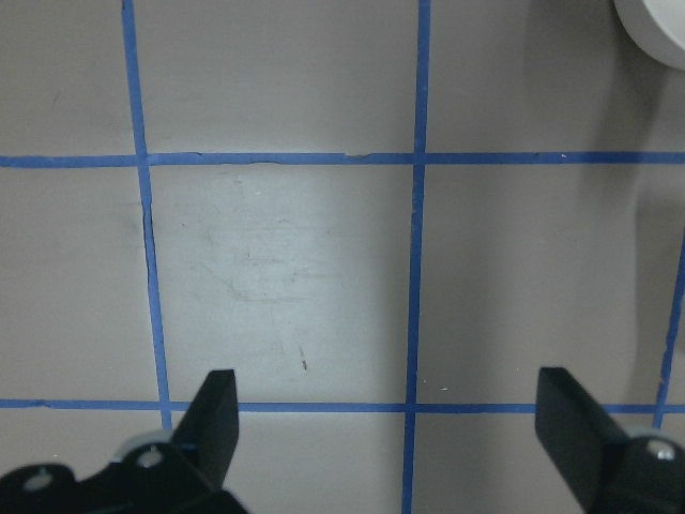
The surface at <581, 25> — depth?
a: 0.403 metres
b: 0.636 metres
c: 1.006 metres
a: 0.403 metres
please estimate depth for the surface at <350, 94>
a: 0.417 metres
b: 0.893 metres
a: 0.417 metres
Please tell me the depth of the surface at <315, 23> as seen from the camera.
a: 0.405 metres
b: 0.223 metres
a: 0.405 metres
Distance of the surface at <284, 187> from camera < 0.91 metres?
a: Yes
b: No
a: Yes
